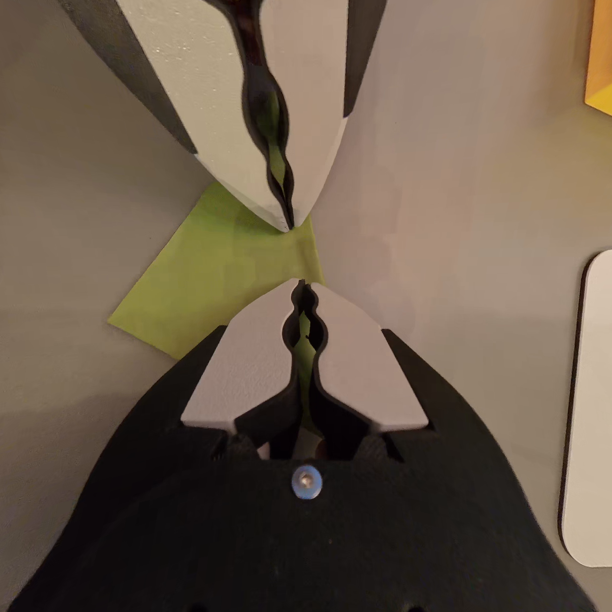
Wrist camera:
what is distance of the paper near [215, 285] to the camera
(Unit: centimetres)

13.7 centimetres

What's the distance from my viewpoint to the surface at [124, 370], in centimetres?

12.6 centimetres

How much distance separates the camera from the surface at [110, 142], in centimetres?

12.8 centimetres

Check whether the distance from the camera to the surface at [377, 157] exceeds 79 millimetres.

yes

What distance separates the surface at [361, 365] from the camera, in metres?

0.079 metres

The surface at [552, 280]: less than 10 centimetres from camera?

no

